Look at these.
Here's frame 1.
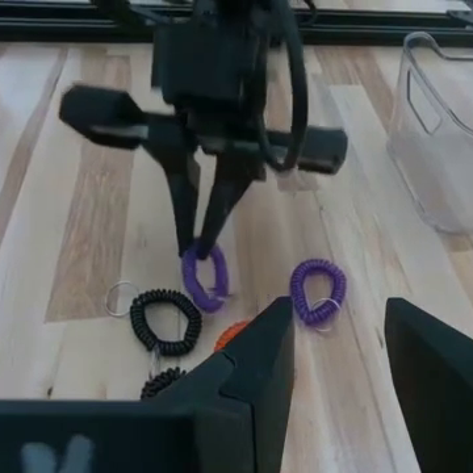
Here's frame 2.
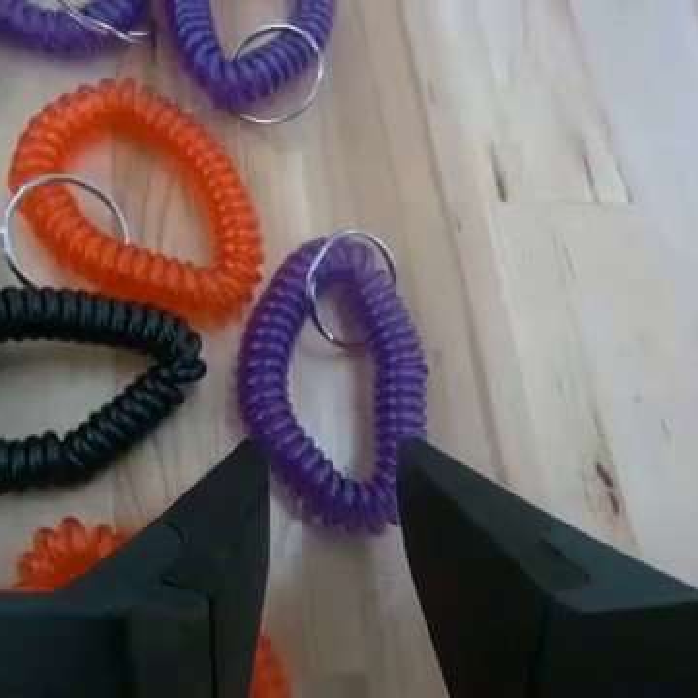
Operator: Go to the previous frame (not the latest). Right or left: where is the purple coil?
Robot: Right.
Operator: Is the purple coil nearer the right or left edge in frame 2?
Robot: Left.
